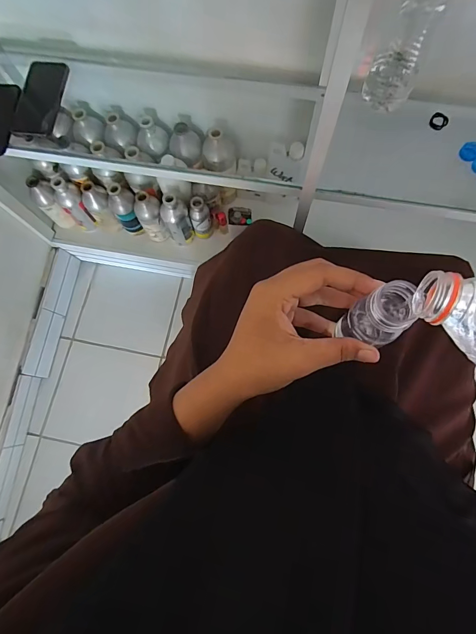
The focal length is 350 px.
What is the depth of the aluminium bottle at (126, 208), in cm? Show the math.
Opposite edges: (116, 182), (130, 233)
Physical size: about 14.3 cm
Apparent size = sqrt((130 - 116)^2 + (233 - 182)^2) = 53 px
Depth = focal length * physical size / apparent size = 350 * 14.3 / 53 = 94.4 cm
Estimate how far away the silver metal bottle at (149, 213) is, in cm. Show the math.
Opposite edges: (142, 191), (157, 242)
Physical size: about 14.3 cm
Apparent size = sqrt((157 - 142)^2 + (242 - 191)^2) = 53 px
Depth = focal length * physical size / apparent size = 350 * 14.3 / 53 = 94.4 cm
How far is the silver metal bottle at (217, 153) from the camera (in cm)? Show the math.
Opposite edges: (218, 128), (218, 172)
Physical size: about 11.0 cm
Apparent size = 172 - 128 = 44 px
Depth = focal length * physical size / apparent size = 350 * 11.0 / 44 = 87.5 cm
